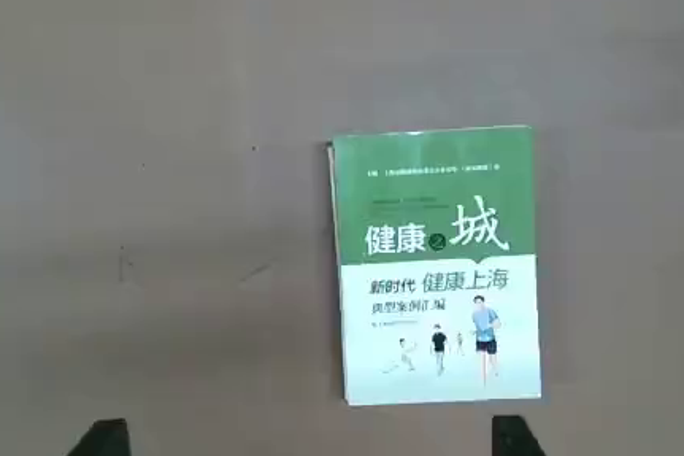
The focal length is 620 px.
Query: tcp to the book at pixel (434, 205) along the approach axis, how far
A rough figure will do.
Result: approx. 39 centimeters
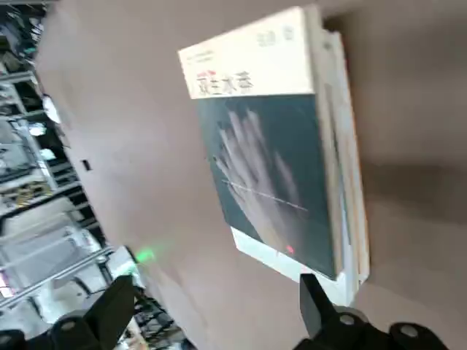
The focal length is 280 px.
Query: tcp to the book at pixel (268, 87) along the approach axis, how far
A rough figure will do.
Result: approx. 7 centimeters
